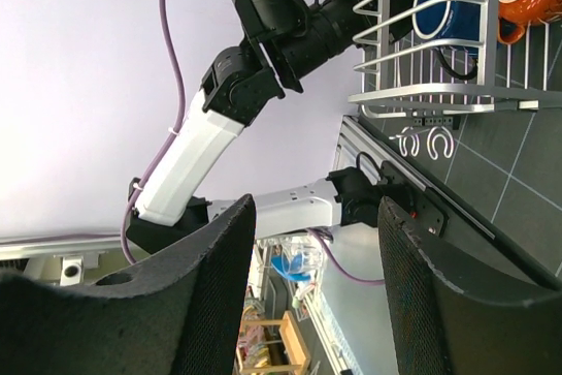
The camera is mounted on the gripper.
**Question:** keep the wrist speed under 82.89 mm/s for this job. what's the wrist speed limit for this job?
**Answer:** the wrist speed limit is 82.89 mm/s.

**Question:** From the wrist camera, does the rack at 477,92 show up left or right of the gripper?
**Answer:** right

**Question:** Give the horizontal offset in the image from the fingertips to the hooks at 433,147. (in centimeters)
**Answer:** 14.8 to the right

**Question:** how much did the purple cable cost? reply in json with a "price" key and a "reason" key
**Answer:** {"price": null, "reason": "can't tell the cost from a photo"}

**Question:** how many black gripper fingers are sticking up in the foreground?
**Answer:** there are two black gripper fingers.

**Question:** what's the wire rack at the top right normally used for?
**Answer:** it's normally used for holding or storing things, like kitchenware.

